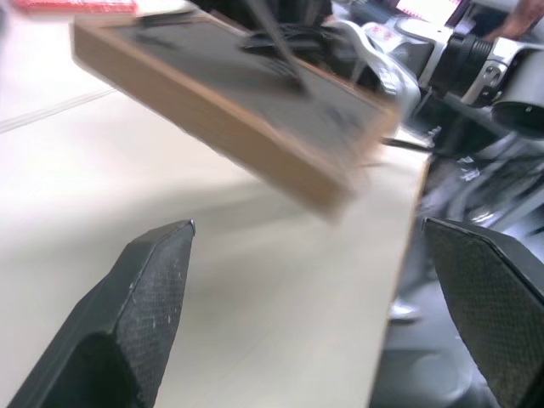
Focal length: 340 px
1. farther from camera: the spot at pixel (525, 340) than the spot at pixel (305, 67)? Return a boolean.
false
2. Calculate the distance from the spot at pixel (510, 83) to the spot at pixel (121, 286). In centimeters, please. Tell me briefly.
About 38.6 cm apart.
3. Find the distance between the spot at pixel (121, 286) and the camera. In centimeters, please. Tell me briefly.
6.2 cm or so.
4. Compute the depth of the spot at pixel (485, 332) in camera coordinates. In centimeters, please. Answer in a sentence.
I'd estimate 7.1 cm.
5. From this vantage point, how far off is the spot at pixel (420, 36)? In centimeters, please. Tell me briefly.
Looks like 32.7 cm.
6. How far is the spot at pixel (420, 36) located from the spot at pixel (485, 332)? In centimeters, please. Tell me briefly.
~33.6 cm
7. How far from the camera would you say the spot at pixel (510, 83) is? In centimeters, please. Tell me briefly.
Roughly 31.8 cm from the viewpoint.
